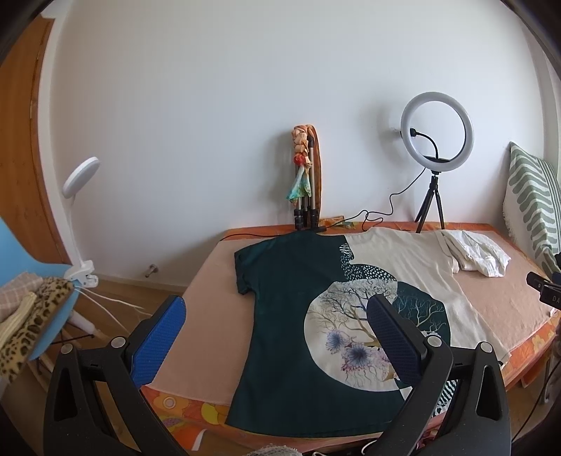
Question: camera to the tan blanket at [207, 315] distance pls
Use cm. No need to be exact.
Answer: about 41 cm

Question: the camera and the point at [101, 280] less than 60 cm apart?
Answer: no

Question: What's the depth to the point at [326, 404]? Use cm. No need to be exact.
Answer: about 22 cm

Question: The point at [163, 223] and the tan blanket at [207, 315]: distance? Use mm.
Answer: about 599 mm

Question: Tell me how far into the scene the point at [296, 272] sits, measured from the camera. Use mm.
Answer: about 507 mm

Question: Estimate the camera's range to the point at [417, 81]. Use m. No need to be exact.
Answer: about 0.48 m

